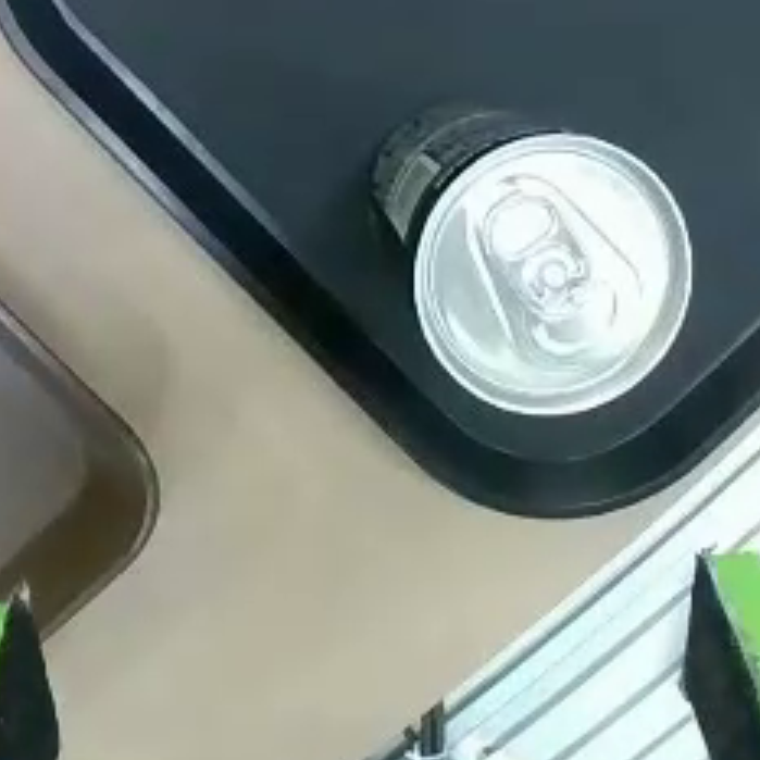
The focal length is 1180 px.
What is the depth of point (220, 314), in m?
0.33
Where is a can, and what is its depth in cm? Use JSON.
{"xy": [546, 236], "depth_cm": 21.1}
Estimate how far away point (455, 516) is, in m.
0.35
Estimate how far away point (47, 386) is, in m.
0.33
